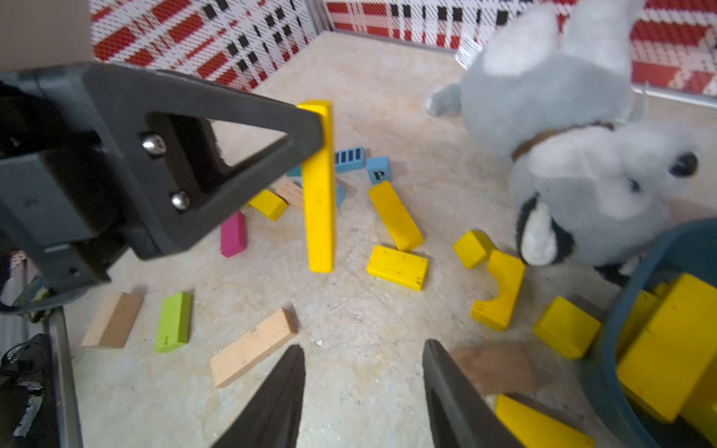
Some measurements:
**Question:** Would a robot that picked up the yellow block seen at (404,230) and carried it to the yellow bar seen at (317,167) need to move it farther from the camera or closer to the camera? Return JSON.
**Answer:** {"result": "closer"}

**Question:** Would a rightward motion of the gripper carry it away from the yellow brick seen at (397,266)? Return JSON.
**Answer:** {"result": false}

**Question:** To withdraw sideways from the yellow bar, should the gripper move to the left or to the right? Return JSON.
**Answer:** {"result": "right"}

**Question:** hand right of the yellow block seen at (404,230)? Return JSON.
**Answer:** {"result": false}

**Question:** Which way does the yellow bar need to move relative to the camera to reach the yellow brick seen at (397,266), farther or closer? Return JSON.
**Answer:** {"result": "farther"}

